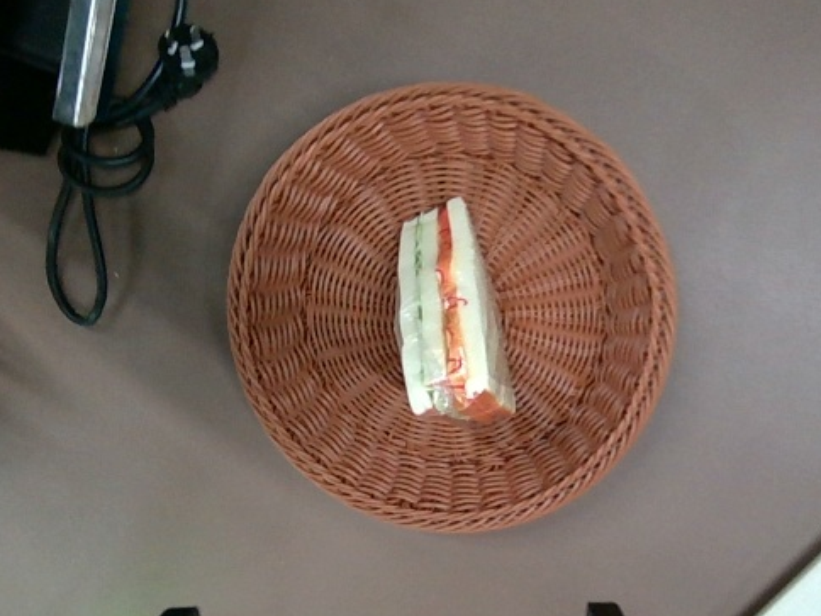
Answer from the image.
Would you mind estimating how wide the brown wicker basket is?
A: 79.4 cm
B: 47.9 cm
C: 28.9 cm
C
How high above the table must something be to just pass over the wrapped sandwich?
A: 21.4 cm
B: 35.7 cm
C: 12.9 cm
C
